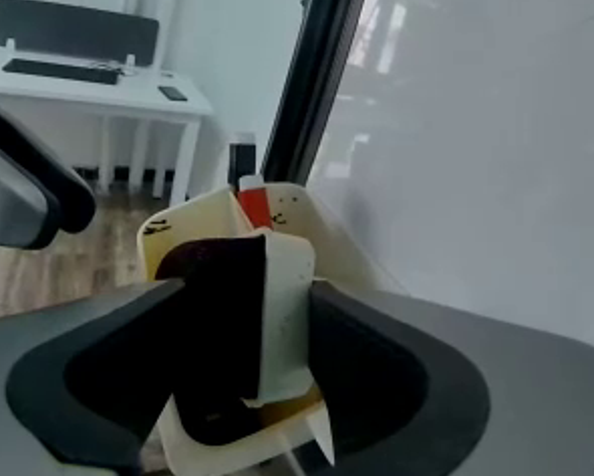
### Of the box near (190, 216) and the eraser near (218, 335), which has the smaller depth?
the eraser

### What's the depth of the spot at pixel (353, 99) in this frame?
0.151 m

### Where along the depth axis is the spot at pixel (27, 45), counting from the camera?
0.840 m

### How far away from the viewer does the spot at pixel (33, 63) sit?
0.764 m

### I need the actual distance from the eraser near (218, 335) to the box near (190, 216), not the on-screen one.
0.078 m

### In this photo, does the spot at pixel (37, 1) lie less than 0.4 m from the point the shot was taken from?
no

